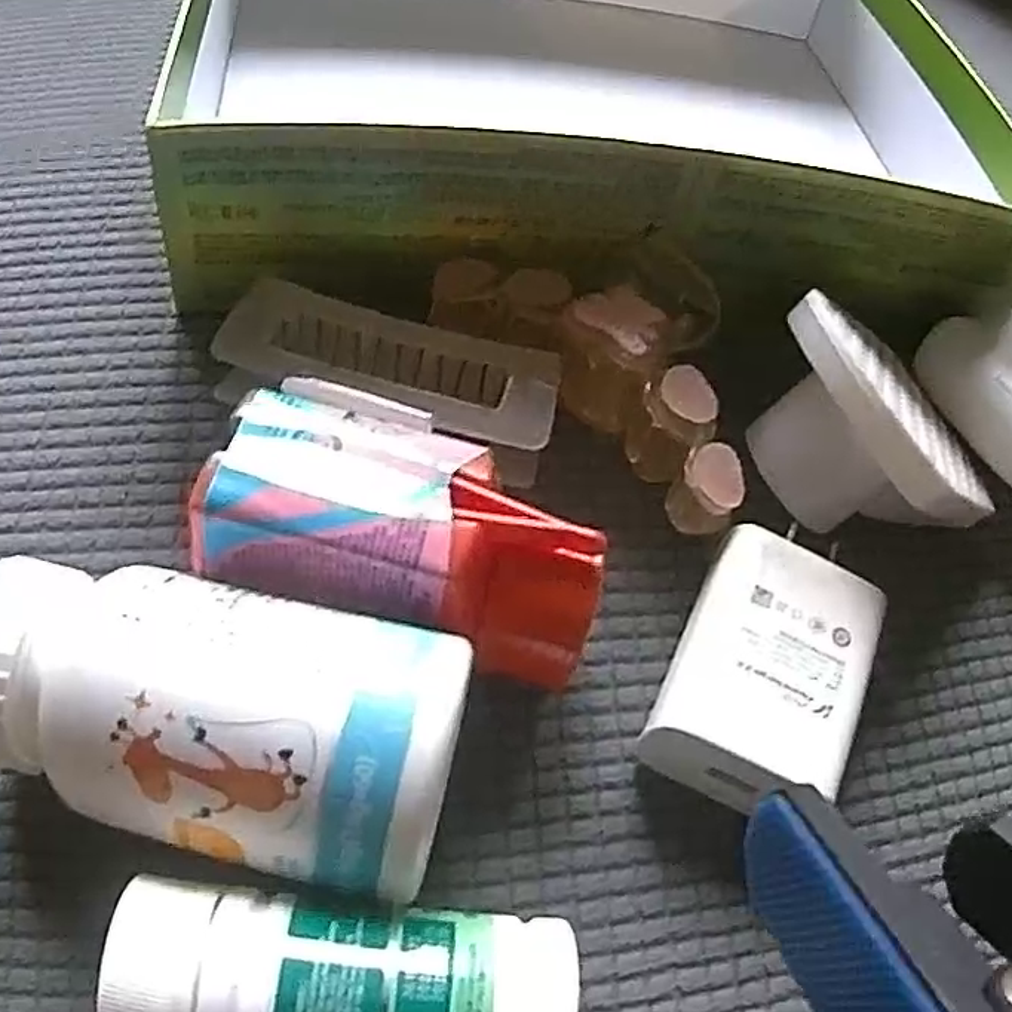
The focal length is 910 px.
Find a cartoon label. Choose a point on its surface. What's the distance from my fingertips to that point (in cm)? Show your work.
Where the fingertips would meet: pixel (377, 770), depth: about 13.1 cm
Cartoon label: pixel (214, 730), depth: about 14.4 cm
Forward = object depth - fingertip depth = 14.4 - 13.1 = 1.3 cm
Right of the fingertips: about -2.7 cm
Down from the fingertips: about -0.3 cm
Total distance = sqrt(forward^2 + right^2 + down^2) = sqrt(1.3^2 + (-2.7)^2 + (-0.3)^2) = 3.0 cm
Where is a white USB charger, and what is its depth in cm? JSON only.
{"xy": [766, 664], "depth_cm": 18.1}
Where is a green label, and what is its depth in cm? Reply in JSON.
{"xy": [340, 997], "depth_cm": 13.2}
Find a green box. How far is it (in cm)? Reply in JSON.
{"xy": [600, 218], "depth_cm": 22.1}
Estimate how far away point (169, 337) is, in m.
0.248
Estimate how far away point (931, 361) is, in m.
0.233
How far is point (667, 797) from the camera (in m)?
0.190
